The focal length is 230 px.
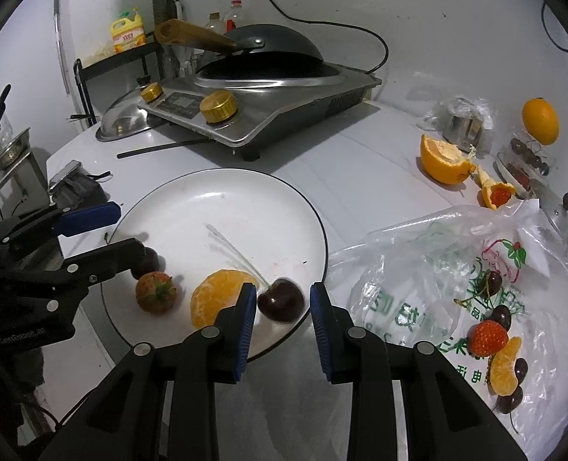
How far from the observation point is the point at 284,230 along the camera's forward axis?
0.199m

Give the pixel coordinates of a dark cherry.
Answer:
(147, 262)

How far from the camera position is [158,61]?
677 millimetres

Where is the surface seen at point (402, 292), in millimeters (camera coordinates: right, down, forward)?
(100, 52, 173)

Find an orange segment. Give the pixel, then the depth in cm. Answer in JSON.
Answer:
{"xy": [218, 298], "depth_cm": 14.1}

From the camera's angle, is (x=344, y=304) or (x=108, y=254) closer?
(x=108, y=254)

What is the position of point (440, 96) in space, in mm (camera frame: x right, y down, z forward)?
(379, -324, 390)

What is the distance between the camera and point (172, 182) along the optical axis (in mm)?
211

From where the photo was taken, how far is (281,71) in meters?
0.302

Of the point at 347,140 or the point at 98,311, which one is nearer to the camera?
the point at 98,311

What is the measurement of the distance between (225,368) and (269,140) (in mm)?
280

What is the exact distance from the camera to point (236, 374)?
6.6 centimetres

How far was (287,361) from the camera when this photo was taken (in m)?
0.137

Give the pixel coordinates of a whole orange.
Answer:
(540,120)

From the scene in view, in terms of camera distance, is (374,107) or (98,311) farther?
(374,107)

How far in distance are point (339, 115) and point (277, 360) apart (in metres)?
0.428

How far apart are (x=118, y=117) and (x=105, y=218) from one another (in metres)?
0.450

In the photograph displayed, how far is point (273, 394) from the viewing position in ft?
0.400

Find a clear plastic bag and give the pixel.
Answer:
(435, 264)

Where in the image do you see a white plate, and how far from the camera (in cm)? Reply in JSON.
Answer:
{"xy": [230, 201], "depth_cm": 22.5}

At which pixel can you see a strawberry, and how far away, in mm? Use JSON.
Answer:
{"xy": [155, 292], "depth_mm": 134}

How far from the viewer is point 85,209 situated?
0.421 feet

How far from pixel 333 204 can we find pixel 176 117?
0.234 m
